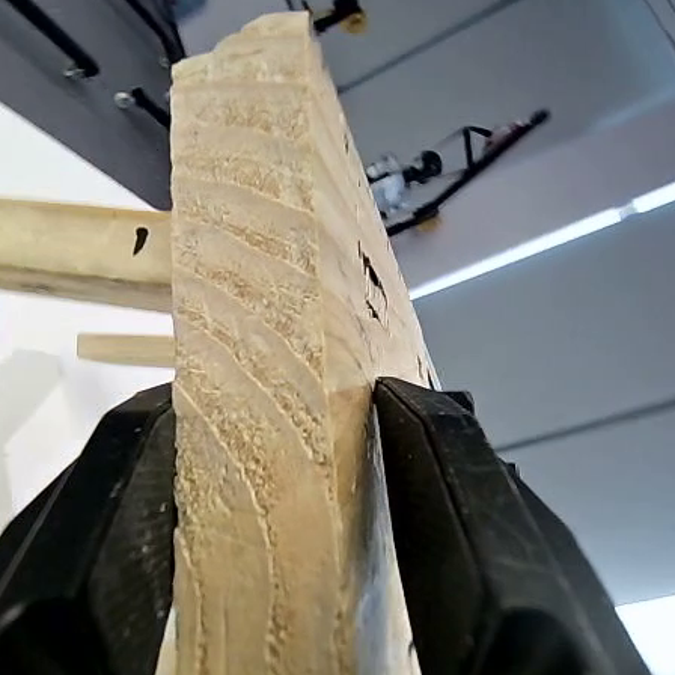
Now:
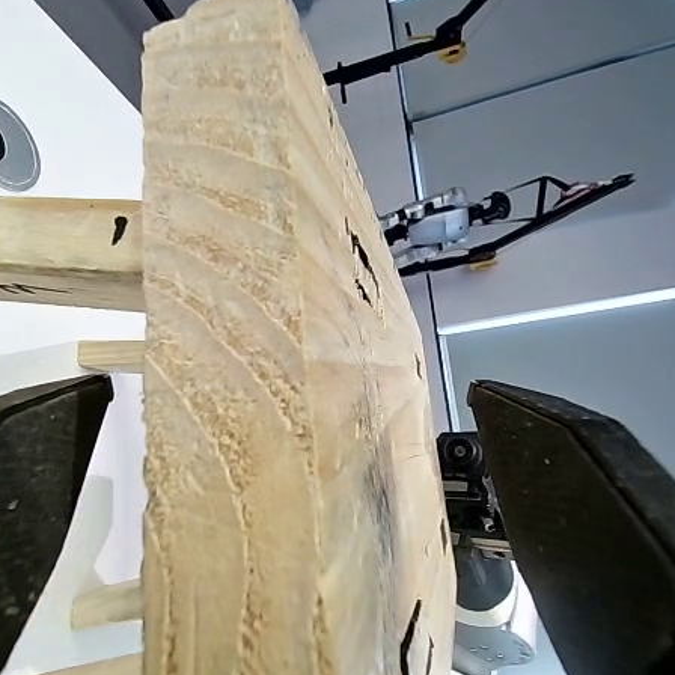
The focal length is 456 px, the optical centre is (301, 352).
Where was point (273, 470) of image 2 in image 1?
moved
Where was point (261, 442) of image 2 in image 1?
moved
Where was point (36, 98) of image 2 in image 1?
out of view
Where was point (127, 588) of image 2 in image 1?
hidden
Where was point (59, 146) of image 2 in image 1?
out of view
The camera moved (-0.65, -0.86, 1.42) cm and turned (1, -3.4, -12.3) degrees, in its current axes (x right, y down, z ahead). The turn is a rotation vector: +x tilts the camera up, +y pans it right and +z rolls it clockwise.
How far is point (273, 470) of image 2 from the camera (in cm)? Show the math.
Same point in image 1: it moved, so can't triangulate
Depth by eye ~ 6.1 cm
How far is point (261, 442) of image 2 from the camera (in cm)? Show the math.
Same point in image 1: it moved, so can't triangulate
Depth by eye ~ 6.2 cm
